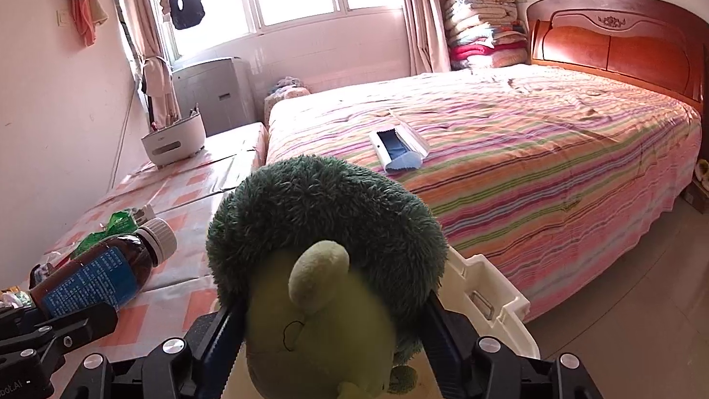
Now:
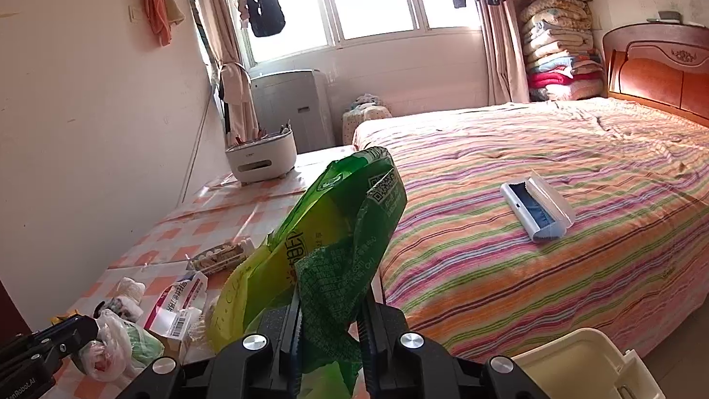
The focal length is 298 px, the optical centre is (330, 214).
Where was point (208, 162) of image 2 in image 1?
[133, 155]
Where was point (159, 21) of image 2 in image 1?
[84, 23]
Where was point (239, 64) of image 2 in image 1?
[160, 58]
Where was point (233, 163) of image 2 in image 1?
[148, 148]
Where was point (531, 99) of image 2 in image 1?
[451, 70]
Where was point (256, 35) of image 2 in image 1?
[178, 28]
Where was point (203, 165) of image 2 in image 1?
[129, 158]
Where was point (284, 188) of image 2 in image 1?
[191, 164]
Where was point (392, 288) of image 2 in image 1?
hidden
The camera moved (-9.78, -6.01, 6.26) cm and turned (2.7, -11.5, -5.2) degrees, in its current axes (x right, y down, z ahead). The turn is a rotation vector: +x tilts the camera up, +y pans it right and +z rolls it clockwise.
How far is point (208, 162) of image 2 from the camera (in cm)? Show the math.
Same point in image 1: (133, 155)
Lens distortion: too large to triangulate
Estimated depth ≈ 143.0 cm
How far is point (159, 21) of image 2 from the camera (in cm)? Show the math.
Same point in image 1: (84, 23)
Lens distortion: too large to triangulate
Estimated depth ≈ 94.3 cm
